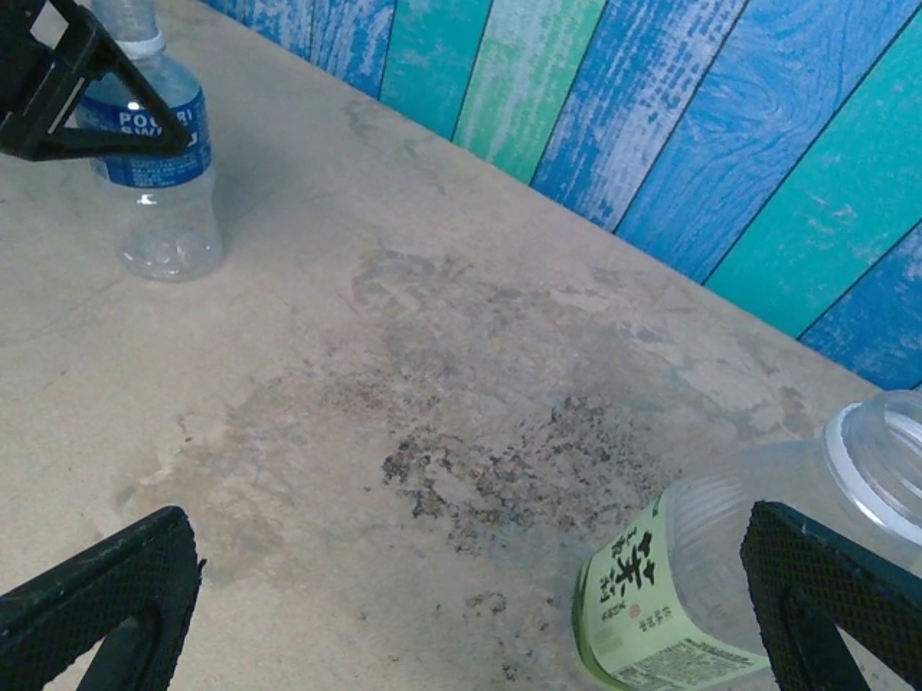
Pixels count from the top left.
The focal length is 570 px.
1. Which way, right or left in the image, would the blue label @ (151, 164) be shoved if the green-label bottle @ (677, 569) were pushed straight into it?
Left.
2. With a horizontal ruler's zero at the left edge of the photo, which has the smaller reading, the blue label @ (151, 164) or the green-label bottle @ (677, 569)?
The blue label.
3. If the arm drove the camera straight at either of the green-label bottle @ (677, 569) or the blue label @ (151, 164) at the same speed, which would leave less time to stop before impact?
The green-label bottle.
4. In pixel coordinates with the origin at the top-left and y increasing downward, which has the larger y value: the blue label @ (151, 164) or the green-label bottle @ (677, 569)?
The green-label bottle.
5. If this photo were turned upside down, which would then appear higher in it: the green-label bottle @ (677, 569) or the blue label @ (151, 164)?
The green-label bottle.
